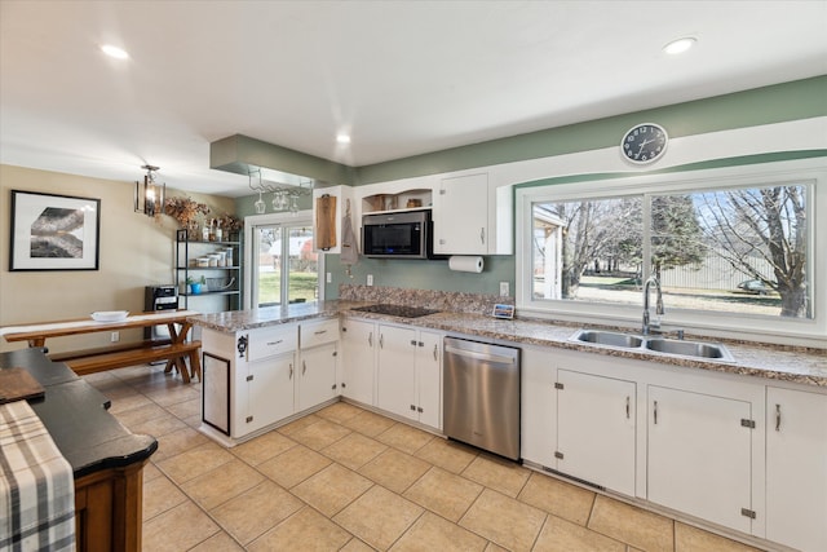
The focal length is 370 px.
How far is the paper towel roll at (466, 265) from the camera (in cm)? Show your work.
Endpoints: (448, 263), (484, 265)
True size ≈ 31.4 cm
Size in the image = √((484 - 448)² + (265 - 263)²) = 36 px
Distance from the camera = focal length × true size / size in the image = 370 × 31.4 / 36 = 322.7 cm
